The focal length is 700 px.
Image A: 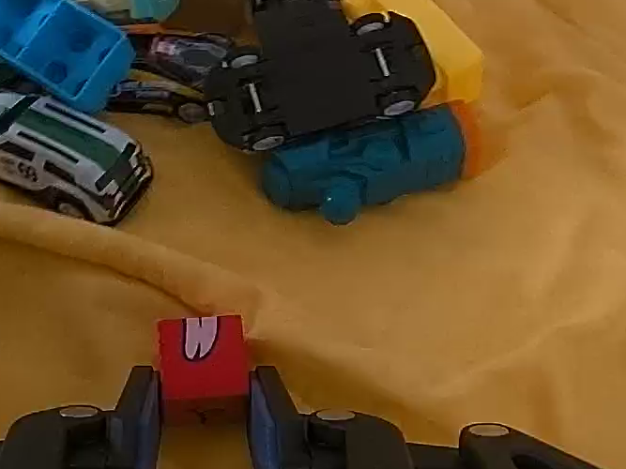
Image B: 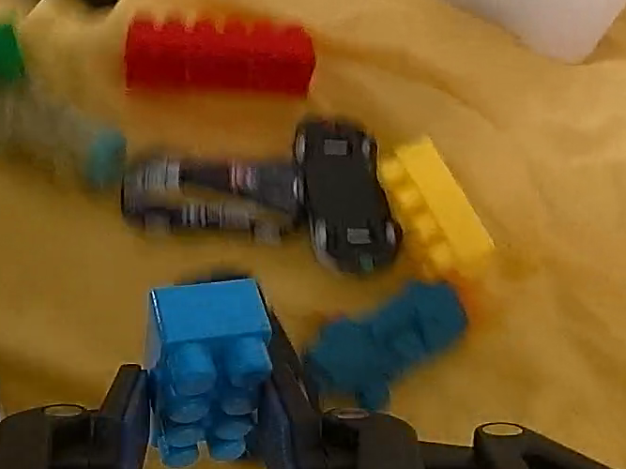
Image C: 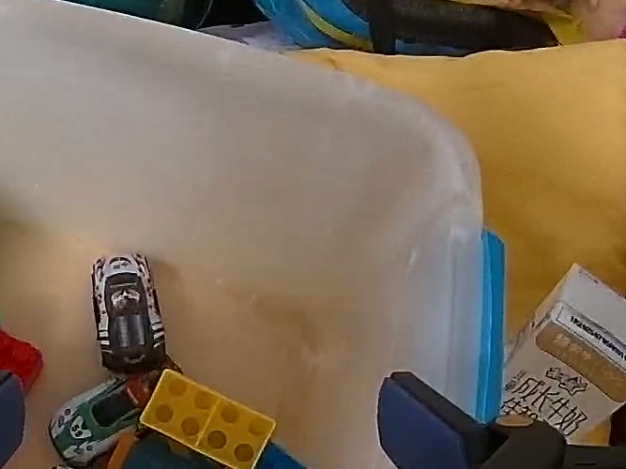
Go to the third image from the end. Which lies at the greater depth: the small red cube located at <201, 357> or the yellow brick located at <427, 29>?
The yellow brick
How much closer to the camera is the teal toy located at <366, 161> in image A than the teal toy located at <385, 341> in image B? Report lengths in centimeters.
2.8 centimetres
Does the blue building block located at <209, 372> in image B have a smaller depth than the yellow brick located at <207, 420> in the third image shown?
Yes
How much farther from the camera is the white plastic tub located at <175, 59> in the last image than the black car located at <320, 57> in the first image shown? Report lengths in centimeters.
4.6 centimetres
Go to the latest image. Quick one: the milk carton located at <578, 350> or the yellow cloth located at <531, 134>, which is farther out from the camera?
The yellow cloth
